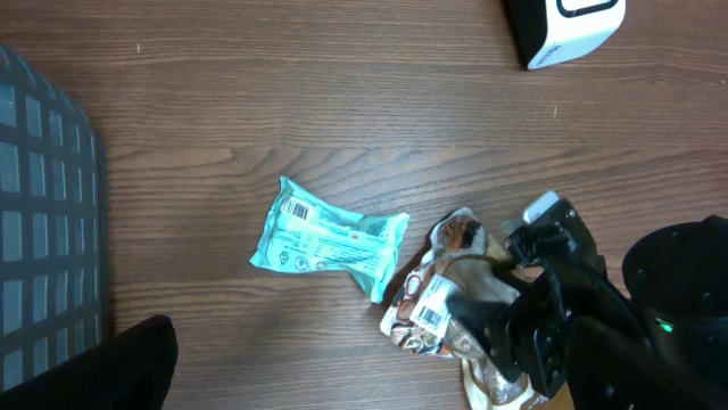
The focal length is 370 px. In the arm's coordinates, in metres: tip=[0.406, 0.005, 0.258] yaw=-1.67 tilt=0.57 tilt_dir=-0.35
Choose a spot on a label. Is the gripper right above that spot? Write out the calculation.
Label: at (430, 317)
Spot straight below the gripper: (321, 269)
Offset right in the image ≈ 0.100 m
Offset up in the image ≈ -0.043 m
Image right, in the arm's axes = (cos(yaw), sin(yaw)) = (cos(-1.67), sin(-1.67)) = (-0.099, -0.995)
Image up, in the arm's axes = (-sin(yaw), cos(yaw)) = (0.995, -0.099)
Move = offset right × image right + offset up × image up = 0.100 × (-0.099, -0.995) + (-0.043) × (0.995, -0.099) = (-0.053, -0.095) m
Goal = tip + move = (0.406, 0.005) + (-0.053, -0.095) = (0.353, -0.090) m
Length of the move = √((-0.053)² + (-0.095)²) = 0.109 m
Lined up (within 0.02 m)? 0.109 ≥ 0.02, so no
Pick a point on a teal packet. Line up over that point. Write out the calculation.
Teal packet: at (320, 238)
Spot straight below the gripper: (321, 269)
Offset right in the image ≈ -0.002 m
Offset up in the image ≈ 0.028 m
Image right, in the arm's axes = (cos(yaw), sin(yaw)) = (cos(-1.67), sin(-1.67)) = (-0.099, -0.995)
Image up, in the arm's axes = (-sin(yaw), cos(yaw)) = (0.995, -0.099)
Move = offset right × image right + offset up × image up = -0.002 × (-0.099, -0.995) + 0.028 × (0.995, -0.099) = (0.028, -0.001) m
Goal = tip + move = (0.406, 0.005) + (0.028, -0.001) = (0.434, 0.004) m
Length of the move = √(0.028² + (-0.001)²) = 0.028 m
Lined up before the move (within 0.02 m)? 0.028 ≥ 0.02, so no
